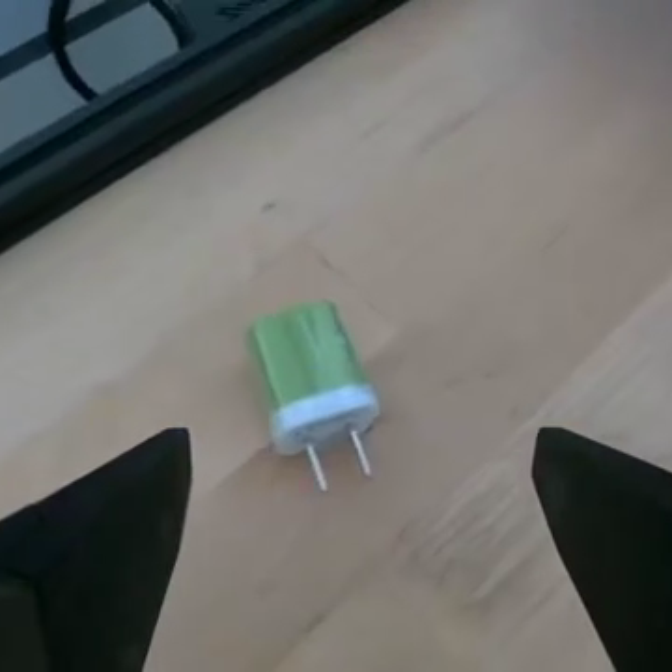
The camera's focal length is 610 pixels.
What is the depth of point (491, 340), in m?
0.199
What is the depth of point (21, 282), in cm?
20.4
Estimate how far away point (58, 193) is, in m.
0.209
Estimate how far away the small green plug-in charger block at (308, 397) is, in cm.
16.7
